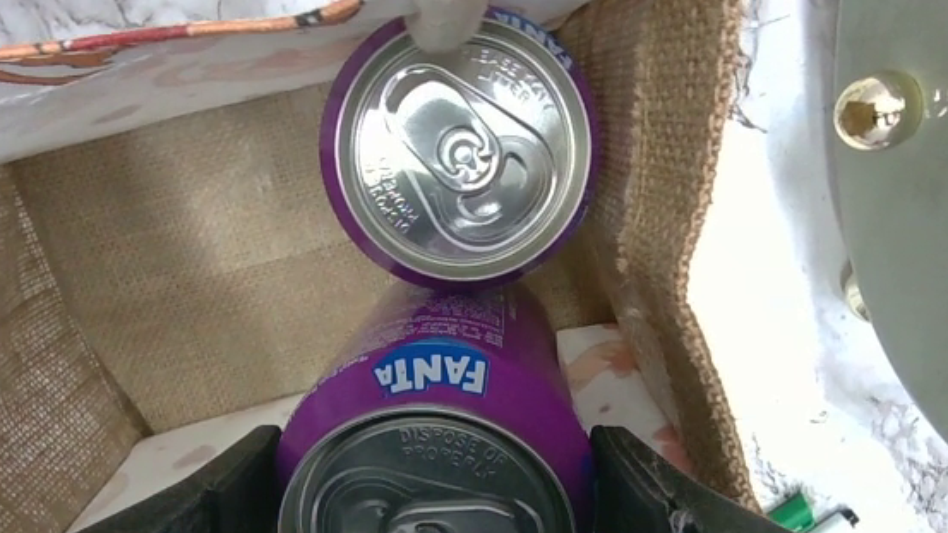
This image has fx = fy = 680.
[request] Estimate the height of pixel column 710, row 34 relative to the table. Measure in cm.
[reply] ~15.0cm
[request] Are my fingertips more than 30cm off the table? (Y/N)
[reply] N
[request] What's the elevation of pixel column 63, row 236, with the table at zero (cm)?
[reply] ~0.0cm
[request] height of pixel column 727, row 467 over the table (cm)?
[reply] ~14.4cm
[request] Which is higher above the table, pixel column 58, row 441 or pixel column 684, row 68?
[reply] Pixel column 684, row 68
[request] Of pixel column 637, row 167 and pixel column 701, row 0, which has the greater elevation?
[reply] Pixel column 701, row 0
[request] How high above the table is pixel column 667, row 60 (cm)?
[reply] ~13.9cm
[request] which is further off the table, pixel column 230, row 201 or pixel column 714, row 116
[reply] Pixel column 714, row 116
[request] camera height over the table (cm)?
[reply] ~26.4cm
